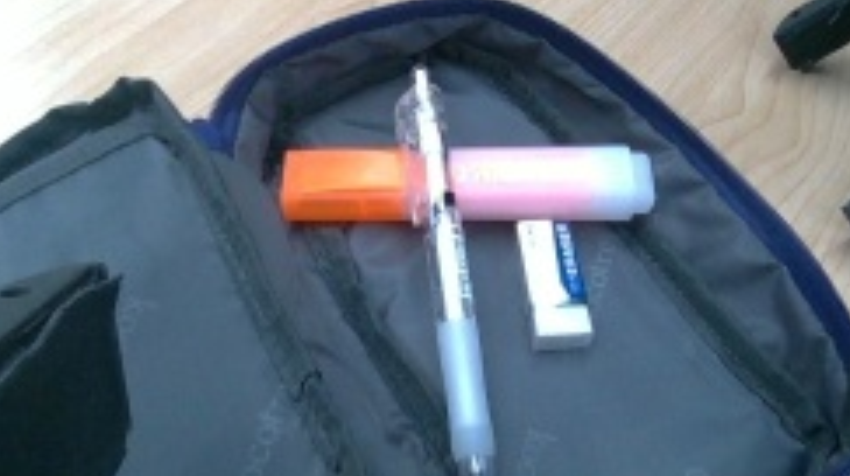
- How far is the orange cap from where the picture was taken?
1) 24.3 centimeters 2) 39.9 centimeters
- 1
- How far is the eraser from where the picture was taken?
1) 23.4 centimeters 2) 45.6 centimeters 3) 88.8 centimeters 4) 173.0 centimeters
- 1
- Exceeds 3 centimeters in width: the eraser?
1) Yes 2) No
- 2
